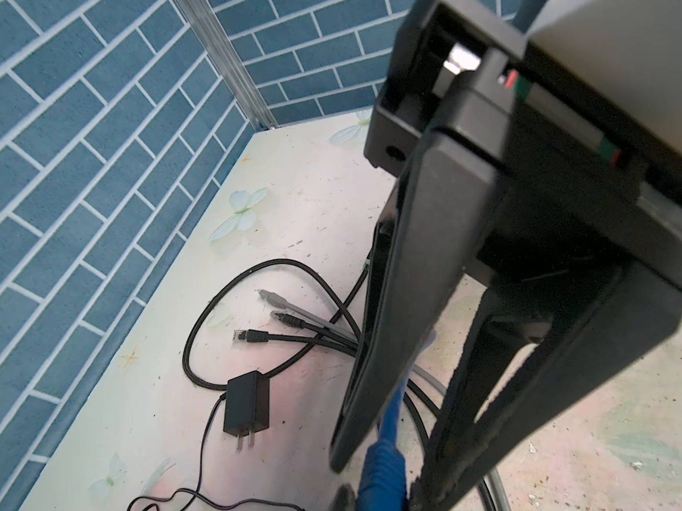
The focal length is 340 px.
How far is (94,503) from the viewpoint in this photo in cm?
35.9

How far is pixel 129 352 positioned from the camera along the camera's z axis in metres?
0.48

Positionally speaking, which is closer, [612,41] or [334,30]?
[612,41]

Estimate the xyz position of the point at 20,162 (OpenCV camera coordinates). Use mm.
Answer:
(-367, -97, 457)

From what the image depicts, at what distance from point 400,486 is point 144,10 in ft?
2.34

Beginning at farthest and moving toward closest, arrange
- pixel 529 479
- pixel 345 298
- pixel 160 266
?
pixel 160 266 > pixel 345 298 > pixel 529 479

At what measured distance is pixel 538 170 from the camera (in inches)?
2.83

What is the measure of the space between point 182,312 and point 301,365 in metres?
0.22

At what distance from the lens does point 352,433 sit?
0.08 m

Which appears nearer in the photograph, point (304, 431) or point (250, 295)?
point (304, 431)

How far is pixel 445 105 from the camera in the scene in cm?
7.9

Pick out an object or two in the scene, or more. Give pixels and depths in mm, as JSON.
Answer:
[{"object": "ribbed blue boot", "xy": [381, 490], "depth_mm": 79}, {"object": "black power adapter", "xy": [246, 404], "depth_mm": 320}]

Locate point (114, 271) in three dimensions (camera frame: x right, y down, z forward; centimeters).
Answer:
(-32.2, 2.6, 53.5)

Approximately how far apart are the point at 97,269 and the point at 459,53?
22.27 inches

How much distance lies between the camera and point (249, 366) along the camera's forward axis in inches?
15.03

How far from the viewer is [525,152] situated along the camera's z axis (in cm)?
7.3

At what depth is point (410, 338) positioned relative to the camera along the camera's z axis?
78 millimetres

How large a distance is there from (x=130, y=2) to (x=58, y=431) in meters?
0.57
